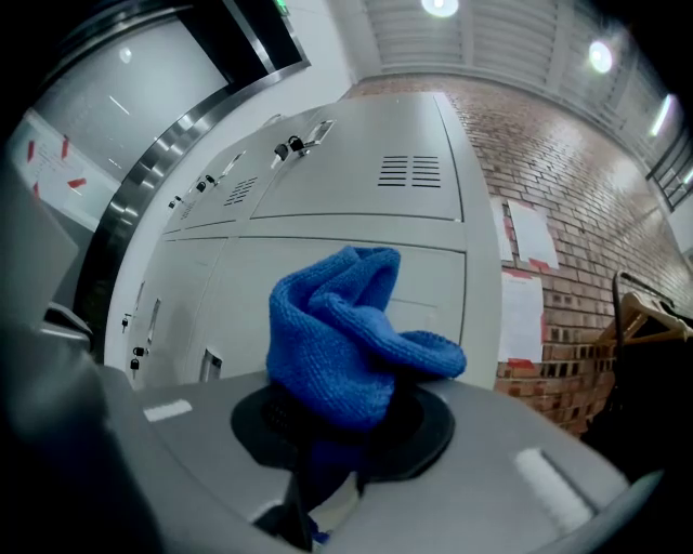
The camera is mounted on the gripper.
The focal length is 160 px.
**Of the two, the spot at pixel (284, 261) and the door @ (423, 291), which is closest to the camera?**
The door @ (423, 291)

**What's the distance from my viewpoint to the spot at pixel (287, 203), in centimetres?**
19.3 cm

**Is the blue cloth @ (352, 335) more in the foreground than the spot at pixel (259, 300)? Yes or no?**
Yes

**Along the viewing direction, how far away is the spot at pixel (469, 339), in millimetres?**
92 mm

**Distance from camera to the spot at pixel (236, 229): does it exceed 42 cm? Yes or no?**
No

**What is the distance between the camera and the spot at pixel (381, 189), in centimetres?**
15.9 cm

